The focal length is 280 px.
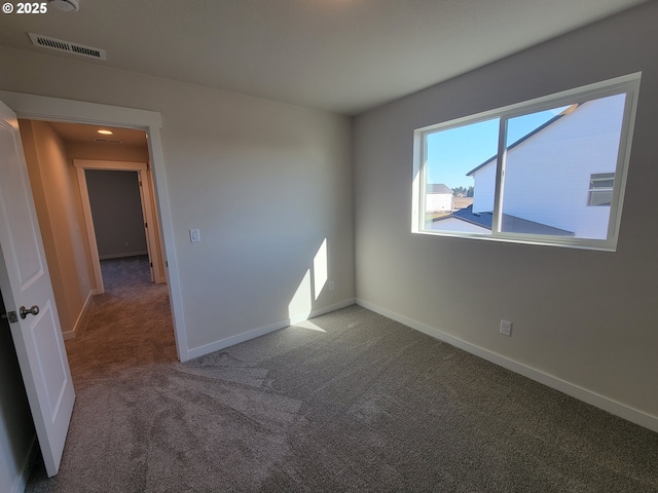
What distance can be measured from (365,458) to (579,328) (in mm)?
1719

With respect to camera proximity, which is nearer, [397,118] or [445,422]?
[445,422]

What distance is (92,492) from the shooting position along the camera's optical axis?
145cm

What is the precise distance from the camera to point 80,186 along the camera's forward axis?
4.54 m

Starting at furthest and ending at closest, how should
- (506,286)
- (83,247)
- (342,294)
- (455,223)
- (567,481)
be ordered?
(83,247), (342,294), (455,223), (506,286), (567,481)

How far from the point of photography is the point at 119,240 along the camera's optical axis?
776 cm

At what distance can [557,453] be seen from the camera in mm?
1599

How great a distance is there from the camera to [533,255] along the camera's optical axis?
2.14 metres

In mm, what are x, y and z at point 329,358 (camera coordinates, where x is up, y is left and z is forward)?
(-1044, -5, 2611)

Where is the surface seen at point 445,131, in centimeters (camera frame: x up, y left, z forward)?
(113, -115, 277)

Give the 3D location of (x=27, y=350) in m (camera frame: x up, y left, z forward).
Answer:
(-0.54, 1.56, 1.46)

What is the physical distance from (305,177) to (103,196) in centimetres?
715

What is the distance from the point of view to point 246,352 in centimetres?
276

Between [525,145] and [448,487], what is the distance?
2.36m

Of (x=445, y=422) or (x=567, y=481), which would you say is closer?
(x=567, y=481)

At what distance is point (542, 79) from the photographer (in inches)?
77.5

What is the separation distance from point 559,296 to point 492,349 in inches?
29.1

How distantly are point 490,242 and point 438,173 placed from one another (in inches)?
35.8

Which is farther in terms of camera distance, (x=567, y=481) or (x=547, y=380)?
(x=547, y=380)

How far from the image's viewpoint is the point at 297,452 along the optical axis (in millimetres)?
1645

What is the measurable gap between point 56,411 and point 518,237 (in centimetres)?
342

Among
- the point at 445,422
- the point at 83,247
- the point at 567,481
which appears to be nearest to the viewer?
the point at 567,481

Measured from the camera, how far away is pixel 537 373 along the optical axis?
87.2 inches
